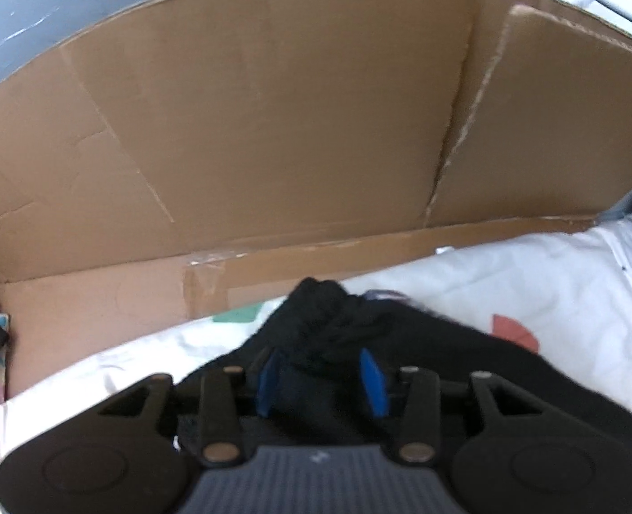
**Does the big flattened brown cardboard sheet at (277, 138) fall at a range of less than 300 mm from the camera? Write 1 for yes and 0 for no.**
1

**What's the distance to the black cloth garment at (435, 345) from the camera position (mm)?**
The black cloth garment at (435, 345) lies at roughly 172 mm from the camera.

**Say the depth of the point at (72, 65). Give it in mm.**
The depth at the point at (72, 65) is 139 mm.

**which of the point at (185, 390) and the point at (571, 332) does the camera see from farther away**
Comparing the point at (571, 332) and the point at (185, 390), the more distant object is the point at (571, 332).

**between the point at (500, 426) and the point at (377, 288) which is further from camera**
Of the two, the point at (500, 426) and the point at (377, 288), the farther is the point at (377, 288).

